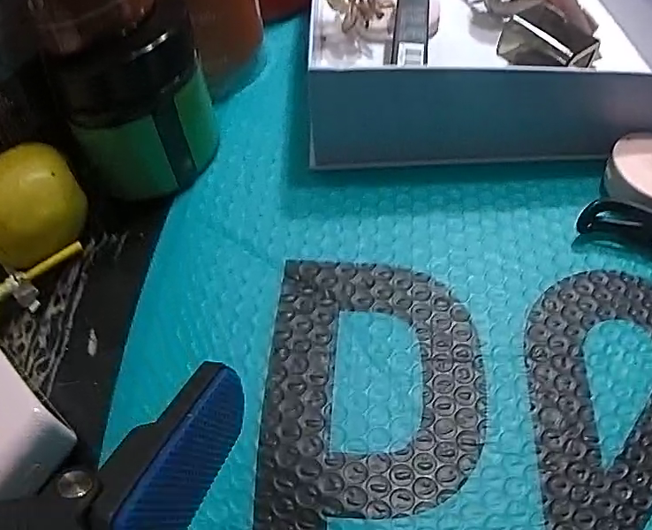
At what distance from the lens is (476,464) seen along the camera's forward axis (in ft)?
0.56

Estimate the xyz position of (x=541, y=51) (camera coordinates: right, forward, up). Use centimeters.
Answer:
(11.3, 25.9, 11.6)

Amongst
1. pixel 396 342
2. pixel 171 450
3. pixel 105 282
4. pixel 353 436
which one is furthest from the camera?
pixel 105 282

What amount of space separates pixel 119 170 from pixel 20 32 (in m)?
0.08

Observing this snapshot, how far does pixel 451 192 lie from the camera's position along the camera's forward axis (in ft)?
0.80

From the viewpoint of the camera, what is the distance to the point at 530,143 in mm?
241

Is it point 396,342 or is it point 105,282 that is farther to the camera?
point 105,282

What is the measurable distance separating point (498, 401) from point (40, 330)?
196 millimetres

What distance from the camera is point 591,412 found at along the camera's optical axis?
0.18 metres

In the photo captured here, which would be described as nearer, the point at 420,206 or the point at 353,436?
the point at 353,436

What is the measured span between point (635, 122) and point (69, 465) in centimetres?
29.6

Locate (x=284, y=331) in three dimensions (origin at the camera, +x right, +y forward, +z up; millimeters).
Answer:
(-17, 209, -26)

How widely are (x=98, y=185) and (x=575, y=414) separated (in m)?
0.23

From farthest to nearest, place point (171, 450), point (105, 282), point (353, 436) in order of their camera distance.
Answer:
1. point (105, 282)
2. point (353, 436)
3. point (171, 450)

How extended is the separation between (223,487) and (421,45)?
0.726ft

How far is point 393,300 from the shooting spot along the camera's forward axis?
213mm

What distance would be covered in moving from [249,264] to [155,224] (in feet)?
0.18

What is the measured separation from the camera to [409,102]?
224mm

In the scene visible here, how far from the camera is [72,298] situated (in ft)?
0.76

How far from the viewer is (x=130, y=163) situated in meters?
0.23

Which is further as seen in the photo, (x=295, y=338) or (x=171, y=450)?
(x=295, y=338)

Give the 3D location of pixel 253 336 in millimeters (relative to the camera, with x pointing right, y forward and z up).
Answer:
(-29, 209, -28)

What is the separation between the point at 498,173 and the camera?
9.79 inches
